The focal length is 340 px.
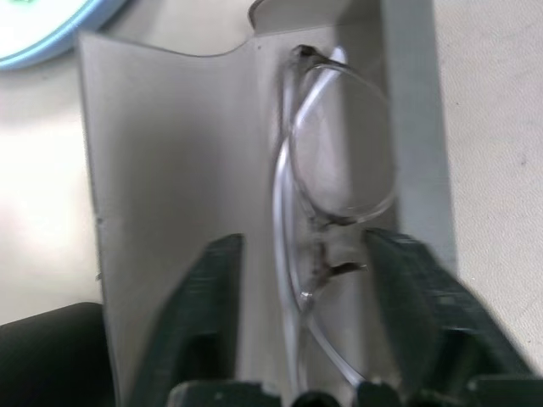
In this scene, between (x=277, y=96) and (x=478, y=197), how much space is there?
0.09 m

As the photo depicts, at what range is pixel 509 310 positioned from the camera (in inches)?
4.65

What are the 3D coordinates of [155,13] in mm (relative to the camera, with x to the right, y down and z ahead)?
(-49, -82, 140)

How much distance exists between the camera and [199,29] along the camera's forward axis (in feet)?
0.45

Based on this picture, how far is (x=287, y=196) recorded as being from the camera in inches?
5.63

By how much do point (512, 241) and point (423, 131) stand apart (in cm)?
5.4

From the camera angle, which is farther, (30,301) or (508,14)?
(30,301)

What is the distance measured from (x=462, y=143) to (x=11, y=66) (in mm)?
195

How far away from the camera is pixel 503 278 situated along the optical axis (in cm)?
11.7

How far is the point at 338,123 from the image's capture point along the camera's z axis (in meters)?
0.13

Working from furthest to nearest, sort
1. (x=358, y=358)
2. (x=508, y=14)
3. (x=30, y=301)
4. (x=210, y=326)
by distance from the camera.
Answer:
1. (x=30, y=301)
2. (x=358, y=358)
3. (x=508, y=14)
4. (x=210, y=326)

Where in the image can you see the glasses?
(327, 181)

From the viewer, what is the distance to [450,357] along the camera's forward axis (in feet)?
0.21

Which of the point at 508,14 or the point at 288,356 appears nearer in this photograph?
the point at 508,14

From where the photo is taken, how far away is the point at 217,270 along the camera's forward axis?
0.08 metres

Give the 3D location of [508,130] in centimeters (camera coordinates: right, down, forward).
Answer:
(8.4, -2.6, 11.6)

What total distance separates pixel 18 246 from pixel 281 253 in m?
0.14

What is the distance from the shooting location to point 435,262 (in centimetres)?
7.9
